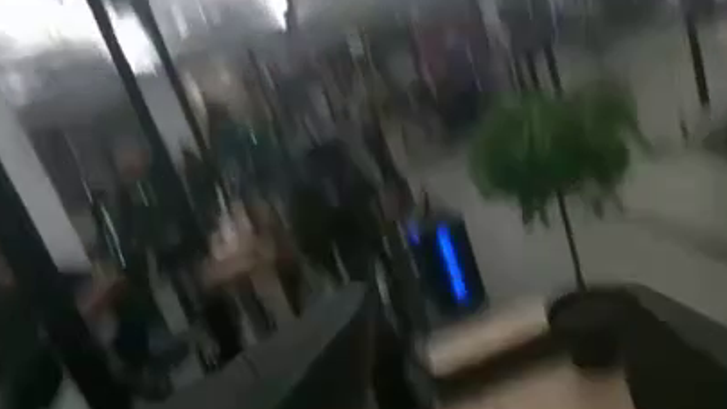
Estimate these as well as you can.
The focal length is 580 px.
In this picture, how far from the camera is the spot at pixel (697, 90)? approximately 3909 mm
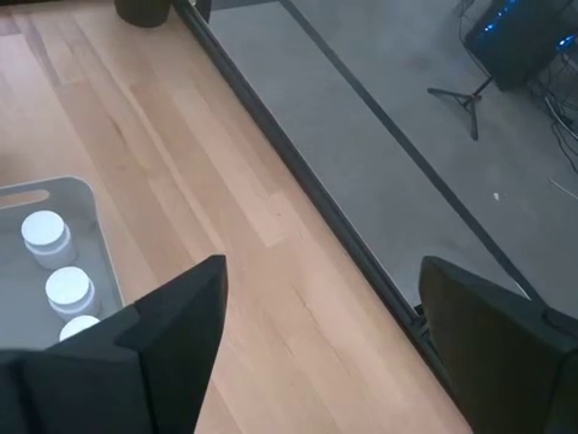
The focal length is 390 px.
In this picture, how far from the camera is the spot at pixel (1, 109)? approximately 492 mm
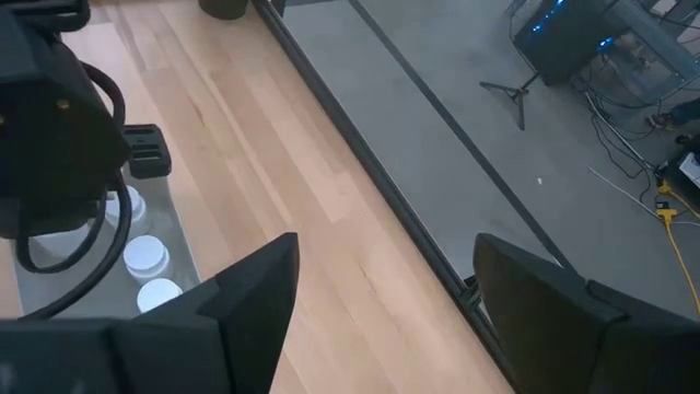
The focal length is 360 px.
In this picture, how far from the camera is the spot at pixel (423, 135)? approximately 1919 mm
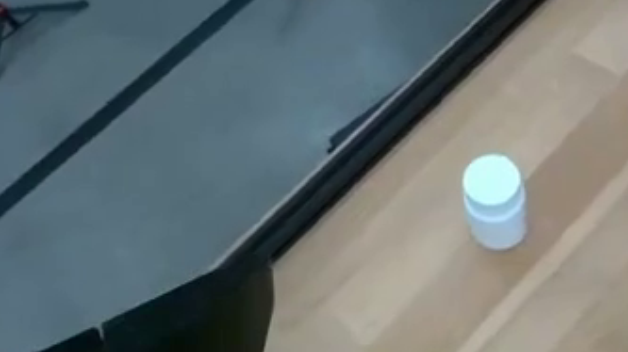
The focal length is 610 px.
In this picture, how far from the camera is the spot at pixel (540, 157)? approximately 442 mm
